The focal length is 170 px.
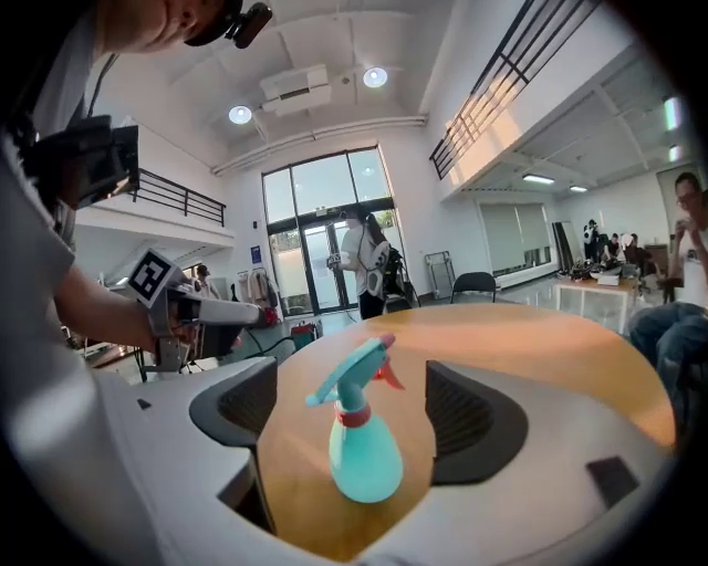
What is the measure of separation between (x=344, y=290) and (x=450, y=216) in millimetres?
3208

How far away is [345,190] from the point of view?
394.8 centimetres

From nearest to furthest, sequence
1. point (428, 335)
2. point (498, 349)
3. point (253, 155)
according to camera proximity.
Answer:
1. point (498, 349)
2. point (428, 335)
3. point (253, 155)

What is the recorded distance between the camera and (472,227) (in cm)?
352.3

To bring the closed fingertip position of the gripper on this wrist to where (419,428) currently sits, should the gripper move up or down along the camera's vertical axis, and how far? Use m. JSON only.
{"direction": "down", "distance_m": 0.179}

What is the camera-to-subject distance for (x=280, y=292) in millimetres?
4242

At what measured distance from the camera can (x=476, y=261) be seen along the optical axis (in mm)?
3557

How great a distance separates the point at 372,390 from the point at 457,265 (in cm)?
418.0

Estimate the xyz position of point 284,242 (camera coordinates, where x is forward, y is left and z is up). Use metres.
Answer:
(4.135, 1.669, 1.007)

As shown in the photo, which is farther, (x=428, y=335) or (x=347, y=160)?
(x=347, y=160)

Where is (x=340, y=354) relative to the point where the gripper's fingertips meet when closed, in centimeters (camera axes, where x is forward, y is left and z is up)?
(41.2, 2.2, -18.5)

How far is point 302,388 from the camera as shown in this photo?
362 millimetres

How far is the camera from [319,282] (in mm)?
4176

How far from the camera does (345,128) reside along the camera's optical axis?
325.3 cm

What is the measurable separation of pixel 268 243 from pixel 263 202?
113.5 cm

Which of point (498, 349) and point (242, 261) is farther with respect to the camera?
point (242, 261)

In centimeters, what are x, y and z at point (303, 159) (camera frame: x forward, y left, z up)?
(390.9, 124.2, 333.5)

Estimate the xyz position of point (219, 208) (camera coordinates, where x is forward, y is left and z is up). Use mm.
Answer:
(3669, 3521, 1989)

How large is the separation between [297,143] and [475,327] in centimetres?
492.3

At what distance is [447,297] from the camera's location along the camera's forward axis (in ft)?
11.67

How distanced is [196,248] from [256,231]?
1.86 metres

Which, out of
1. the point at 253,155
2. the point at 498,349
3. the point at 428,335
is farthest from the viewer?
the point at 253,155

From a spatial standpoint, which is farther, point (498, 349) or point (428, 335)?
point (428, 335)

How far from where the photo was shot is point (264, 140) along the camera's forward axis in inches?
127.99

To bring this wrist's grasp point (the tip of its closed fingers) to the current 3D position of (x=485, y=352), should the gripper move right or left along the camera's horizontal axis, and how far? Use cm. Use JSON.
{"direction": "right", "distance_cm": 34.9}

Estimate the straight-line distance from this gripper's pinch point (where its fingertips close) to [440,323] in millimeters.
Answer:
612

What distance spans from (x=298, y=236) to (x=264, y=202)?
4.465 feet
